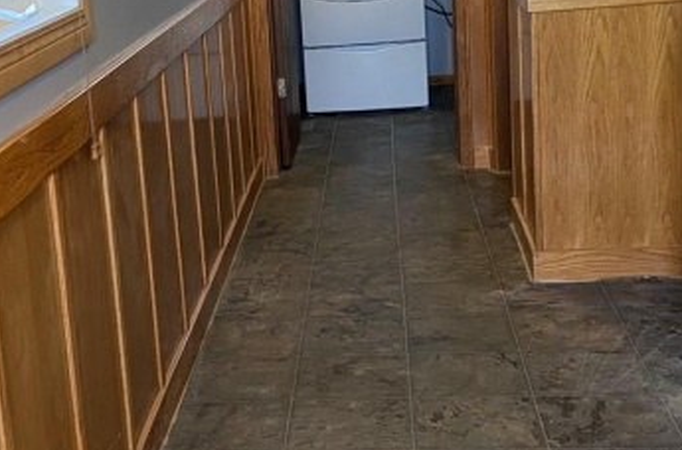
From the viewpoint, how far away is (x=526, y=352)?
128 inches

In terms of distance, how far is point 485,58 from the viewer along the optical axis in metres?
5.24

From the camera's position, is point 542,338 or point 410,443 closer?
point 410,443

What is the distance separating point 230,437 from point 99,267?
2.28 ft

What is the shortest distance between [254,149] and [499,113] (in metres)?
1.03

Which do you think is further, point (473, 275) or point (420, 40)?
point (420, 40)

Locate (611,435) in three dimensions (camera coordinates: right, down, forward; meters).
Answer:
(0.59, 0.46, 2.76)

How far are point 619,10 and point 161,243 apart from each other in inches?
61.4

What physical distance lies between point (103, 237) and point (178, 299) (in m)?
0.81

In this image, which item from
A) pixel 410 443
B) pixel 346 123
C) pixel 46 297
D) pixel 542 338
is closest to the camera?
pixel 46 297

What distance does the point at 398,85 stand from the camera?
21.4ft

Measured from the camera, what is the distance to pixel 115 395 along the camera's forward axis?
7.89 ft

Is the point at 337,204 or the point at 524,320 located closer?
the point at 524,320

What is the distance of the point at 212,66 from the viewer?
399cm

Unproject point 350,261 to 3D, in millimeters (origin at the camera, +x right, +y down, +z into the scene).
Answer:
(28, 121, 4070)

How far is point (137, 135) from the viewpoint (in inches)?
105

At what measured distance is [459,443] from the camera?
2.74 meters

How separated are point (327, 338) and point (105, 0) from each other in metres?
1.32

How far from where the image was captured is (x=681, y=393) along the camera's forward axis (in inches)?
116

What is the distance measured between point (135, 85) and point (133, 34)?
0.15m

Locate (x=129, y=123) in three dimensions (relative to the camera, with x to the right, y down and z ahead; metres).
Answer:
(-0.46, -0.22, 2.59)

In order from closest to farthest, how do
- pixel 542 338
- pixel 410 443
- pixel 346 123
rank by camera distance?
pixel 410 443
pixel 542 338
pixel 346 123

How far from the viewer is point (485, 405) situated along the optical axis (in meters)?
2.93
